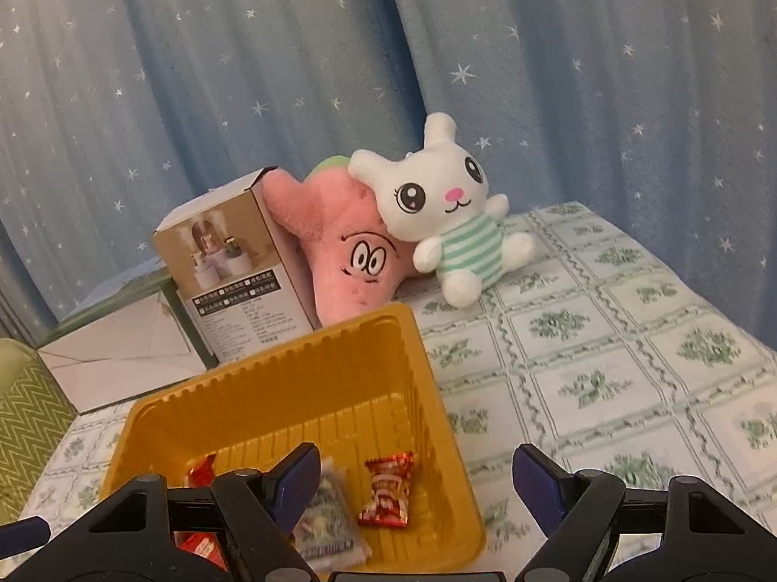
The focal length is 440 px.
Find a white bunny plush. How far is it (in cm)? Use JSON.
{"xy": [432, 200], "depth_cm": 39.8}
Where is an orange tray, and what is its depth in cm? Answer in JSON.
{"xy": [353, 387], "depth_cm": 35.3}
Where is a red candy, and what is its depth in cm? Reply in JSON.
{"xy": [386, 509], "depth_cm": 26.1}
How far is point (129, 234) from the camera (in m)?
0.79
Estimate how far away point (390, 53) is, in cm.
50.2
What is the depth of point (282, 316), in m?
0.48
